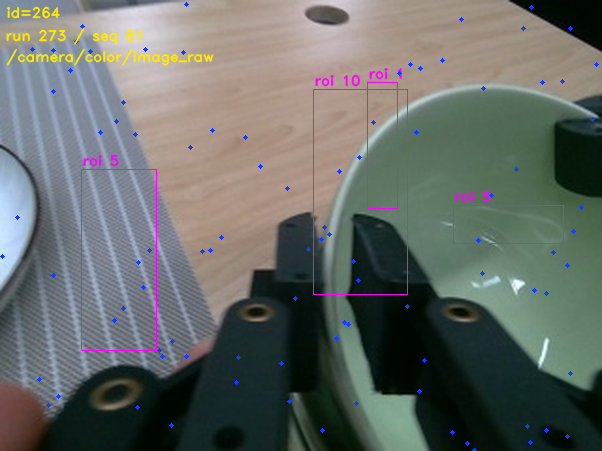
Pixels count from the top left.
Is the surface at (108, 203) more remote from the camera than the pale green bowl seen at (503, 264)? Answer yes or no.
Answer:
Yes
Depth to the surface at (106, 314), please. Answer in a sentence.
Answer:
It's 8.2 in away.
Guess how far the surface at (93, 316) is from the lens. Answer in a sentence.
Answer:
It's about 8.2 in away.
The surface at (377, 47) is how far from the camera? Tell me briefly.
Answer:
Around 16.2 in.
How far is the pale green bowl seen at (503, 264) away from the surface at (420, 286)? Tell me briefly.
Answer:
Roughly 4.2 in in a straight line.
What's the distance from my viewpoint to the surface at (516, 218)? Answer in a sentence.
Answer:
I'd say 5.9 in.
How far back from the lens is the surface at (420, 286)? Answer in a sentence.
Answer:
It's roughly 2.9 in from the lens.
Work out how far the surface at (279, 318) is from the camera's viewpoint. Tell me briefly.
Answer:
Around 2.6 in.
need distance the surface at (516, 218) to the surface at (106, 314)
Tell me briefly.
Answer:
Roughly 7.7 in.
